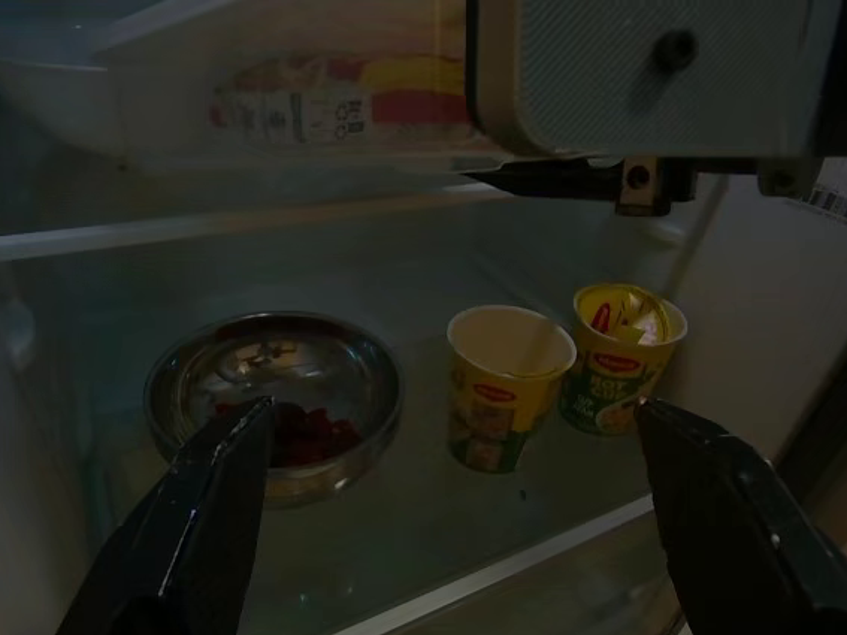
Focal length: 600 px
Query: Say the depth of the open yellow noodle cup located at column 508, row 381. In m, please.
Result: 0.375m
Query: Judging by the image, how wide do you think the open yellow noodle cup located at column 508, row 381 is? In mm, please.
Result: 71mm
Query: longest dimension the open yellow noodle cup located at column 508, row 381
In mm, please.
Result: 119mm
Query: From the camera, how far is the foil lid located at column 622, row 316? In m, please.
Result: 0.461m
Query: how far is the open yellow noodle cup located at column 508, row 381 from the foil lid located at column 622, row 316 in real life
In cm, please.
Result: 14.1cm
